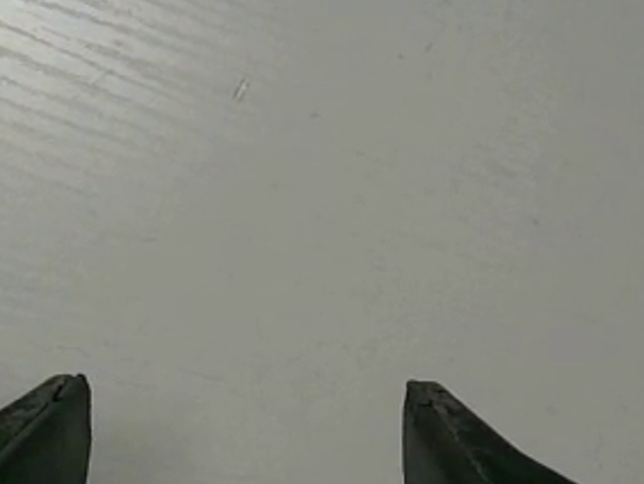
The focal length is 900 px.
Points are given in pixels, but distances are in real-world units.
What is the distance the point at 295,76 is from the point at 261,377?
89 millimetres

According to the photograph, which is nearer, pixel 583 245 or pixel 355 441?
pixel 355 441

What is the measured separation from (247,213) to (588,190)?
142mm

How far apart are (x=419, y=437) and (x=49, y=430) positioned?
0.172 ft

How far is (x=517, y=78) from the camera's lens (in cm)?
31.1

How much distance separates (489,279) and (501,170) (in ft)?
0.123

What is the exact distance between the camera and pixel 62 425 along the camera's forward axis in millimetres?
129

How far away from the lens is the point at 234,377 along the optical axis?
25.9cm

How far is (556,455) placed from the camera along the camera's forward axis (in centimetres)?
33.7

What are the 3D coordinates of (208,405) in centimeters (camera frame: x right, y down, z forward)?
(-3.3, 4.7, 25.5)

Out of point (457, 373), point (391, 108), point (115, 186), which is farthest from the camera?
point (457, 373)

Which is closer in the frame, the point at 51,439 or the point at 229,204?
the point at 51,439

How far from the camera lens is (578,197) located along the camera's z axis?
0.332m

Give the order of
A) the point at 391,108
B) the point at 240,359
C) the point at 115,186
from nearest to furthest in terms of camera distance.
the point at 115,186, the point at 240,359, the point at 391,108

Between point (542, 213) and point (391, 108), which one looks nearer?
point (391, 108)

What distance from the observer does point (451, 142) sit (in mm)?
298

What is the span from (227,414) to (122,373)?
0.117 feet

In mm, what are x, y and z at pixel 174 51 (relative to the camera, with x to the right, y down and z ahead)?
(-40, -51, 243)

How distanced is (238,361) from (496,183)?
112 mm

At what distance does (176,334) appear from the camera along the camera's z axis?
248 millimetres

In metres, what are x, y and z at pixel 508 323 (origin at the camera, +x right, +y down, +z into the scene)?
(0.065, 0.029, 0.318)

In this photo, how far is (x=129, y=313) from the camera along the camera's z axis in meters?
0.241

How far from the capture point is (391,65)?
0.927ft
